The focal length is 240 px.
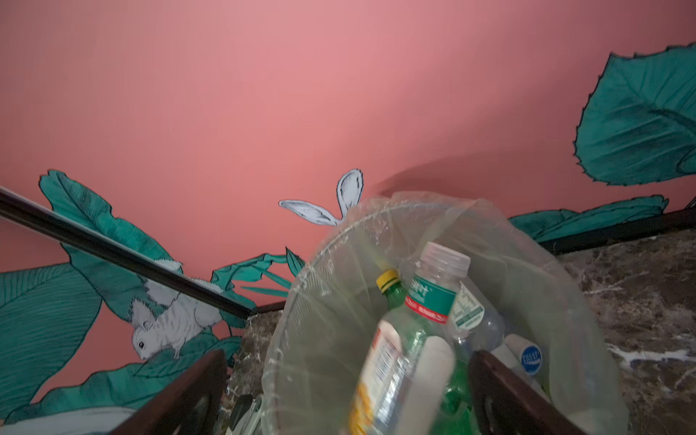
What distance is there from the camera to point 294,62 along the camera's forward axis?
0.278 m

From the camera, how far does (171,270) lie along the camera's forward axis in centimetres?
66.7

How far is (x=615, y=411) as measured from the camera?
127 mm

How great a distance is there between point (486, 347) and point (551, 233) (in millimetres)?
332

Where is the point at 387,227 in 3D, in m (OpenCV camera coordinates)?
(0.049, 0.002, 0.286)

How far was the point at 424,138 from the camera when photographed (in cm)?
32.8

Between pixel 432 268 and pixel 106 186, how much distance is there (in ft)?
1.920

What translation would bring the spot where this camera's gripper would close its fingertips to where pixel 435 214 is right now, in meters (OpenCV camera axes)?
(0.091, -0.061, 0.148)

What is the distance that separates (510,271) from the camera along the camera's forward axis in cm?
19.0

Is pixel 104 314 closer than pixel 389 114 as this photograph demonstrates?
No

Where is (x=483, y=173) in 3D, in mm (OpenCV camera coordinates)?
(202, -72, 358)

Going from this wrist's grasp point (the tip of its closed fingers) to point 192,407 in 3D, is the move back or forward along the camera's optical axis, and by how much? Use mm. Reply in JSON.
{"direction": "back", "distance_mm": 17}

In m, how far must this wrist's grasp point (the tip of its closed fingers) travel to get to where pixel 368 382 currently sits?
0.134

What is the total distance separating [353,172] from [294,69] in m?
0.153

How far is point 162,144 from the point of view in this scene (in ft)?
1.237

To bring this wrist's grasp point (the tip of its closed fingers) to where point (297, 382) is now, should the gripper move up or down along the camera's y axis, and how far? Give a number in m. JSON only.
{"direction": "down", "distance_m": 0.106}

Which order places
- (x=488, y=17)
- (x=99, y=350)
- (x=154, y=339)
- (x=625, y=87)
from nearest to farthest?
1. (x=488, y=17)
2. (x=625, y=87)
3. (x=99, y=350)
4. (x=154, y=339)

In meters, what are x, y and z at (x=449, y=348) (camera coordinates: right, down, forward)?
(0.084, 0.093, 0.197)

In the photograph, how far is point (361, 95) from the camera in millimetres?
297

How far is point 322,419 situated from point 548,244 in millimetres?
457

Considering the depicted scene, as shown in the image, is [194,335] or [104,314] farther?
[194,335]

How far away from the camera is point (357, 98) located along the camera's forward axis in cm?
30.0

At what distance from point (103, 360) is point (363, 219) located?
666mm

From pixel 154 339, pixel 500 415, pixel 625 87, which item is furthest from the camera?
pixel 154 339

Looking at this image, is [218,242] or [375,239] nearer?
[375,239]

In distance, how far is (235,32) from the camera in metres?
0.262

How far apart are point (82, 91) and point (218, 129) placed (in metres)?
0.174
